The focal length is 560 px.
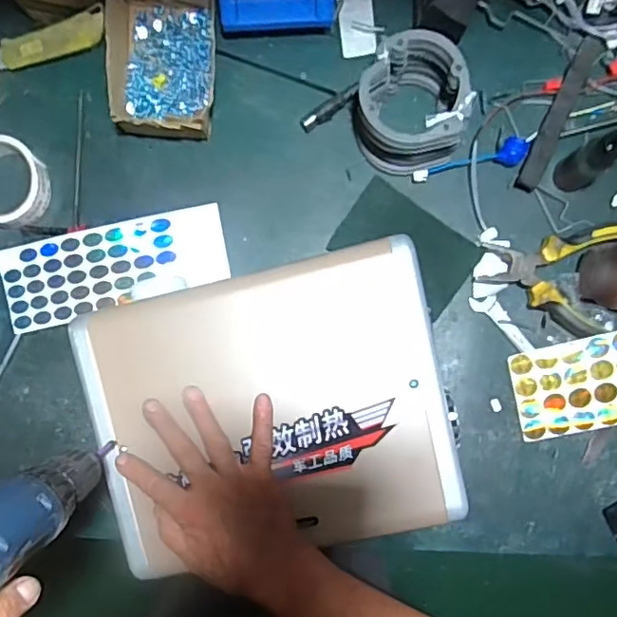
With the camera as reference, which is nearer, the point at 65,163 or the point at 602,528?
the point at 602,528

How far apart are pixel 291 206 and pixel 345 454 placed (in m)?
0.295

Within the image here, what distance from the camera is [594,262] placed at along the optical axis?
0.598m

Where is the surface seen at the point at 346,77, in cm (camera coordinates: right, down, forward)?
(3.7, -23.2, 65.7)

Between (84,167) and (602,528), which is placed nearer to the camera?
(602,528)

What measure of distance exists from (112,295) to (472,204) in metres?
0.406

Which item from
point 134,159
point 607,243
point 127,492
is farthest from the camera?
point 134,159

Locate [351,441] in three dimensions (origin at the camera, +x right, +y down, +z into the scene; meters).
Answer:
(0.037, 0.120, 0.478)

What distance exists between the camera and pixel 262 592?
40.5 centimetres

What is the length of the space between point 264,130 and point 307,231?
0.390 ft

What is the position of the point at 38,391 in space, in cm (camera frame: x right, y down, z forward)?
(-32.7, 10.3, 64.5)

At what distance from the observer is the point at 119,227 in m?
0.651

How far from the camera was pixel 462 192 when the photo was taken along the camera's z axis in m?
0.645

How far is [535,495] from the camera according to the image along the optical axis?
0.613m

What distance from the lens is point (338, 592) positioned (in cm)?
38.7

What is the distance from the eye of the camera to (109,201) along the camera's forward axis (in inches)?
25.95

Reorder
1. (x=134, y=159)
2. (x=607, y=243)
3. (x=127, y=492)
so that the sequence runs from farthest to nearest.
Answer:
(x=134, y=159), (x=607, y=243), (x=127, y=492)

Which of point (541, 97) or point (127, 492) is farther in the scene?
point (541, 97)

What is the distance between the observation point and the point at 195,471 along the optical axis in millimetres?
455

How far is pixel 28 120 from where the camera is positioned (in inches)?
26.50

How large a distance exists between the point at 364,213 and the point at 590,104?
0.245 m

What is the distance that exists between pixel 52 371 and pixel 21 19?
0.396 meters

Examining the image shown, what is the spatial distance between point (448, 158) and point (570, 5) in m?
0.176
